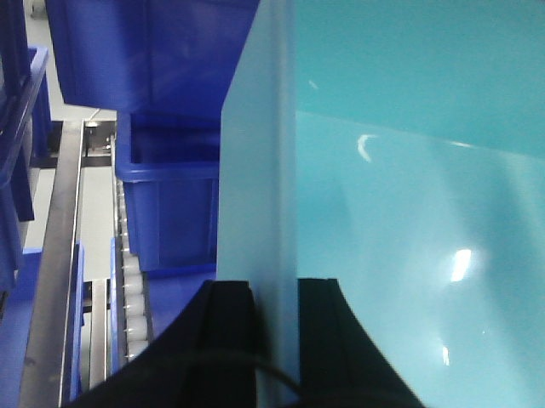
**camera distance: pixel (291, 51) less than the light-blue bin at (409, 213)? Write 1 for yes and 0 for no.**
1

**What's the 3D distance the light-blue bin at (409, 213) to pixel (404, 348), in cm?**
Straight line: 7.1 centimeters.

**What distance separates pixel (180, 33) from pixel (427, 249), in cm?**
That's roughly 38.4 centimeters.

**Q: distance between pixel (291, 51) and pixel (367, 265), in cm?**
My estimate is 14.5 centimeters.

**Estimate the distance from the camera to pixel (180, 33). [cm]**
About 49.4 centimeters.

